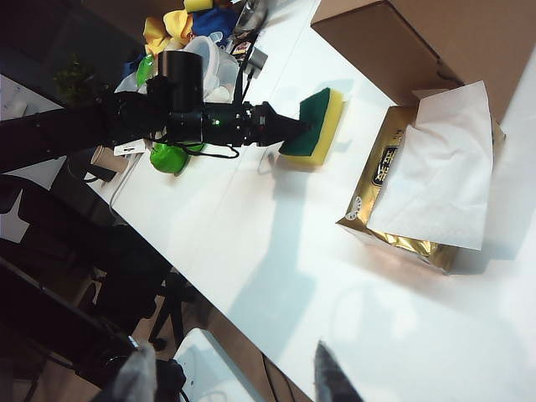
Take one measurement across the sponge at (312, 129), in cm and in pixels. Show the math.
Real span ≈ 11.1 cm
Opposite edges: (298, 162), (331, 88)
Span in the image = √((331 - 298)² + (162 - 88)²) = 81 px
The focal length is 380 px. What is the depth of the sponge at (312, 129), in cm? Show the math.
Distance from the camera = focal length × real span / span in the image = 380 × 11.1 / 81 = 52.1 cm
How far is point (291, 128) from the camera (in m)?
0.535
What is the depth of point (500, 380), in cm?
27.1
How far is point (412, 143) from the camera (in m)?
0.334
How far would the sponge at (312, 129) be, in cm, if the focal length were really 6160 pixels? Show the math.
Distance from the camera = focal length × real span / span in the image = 6160 × 11.1 / 81 = 844.1 cm
